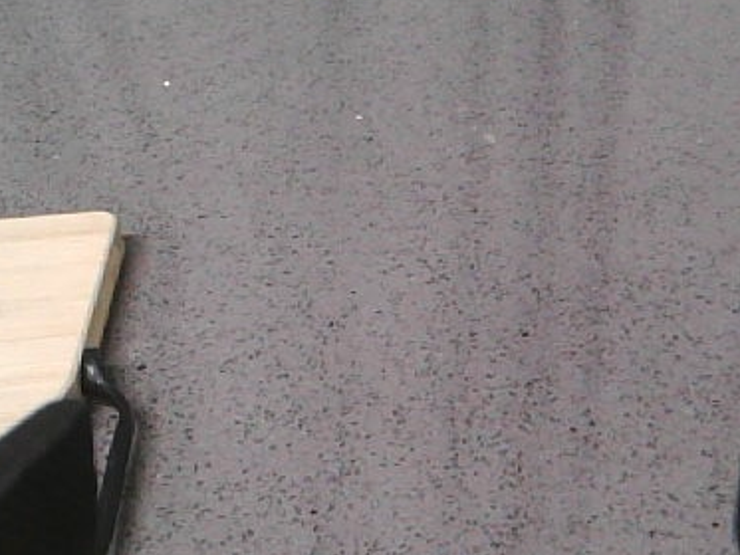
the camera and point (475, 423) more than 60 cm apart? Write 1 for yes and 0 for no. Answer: 0
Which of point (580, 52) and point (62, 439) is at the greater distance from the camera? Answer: point (580, 52)
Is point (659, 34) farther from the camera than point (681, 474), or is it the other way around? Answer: point (659, 34)
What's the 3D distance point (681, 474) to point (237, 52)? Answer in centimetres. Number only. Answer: 37.1
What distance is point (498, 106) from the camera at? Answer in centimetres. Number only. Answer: 51.3
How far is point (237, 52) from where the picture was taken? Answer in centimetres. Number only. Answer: 58.0
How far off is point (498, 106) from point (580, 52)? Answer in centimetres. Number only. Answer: 7.8
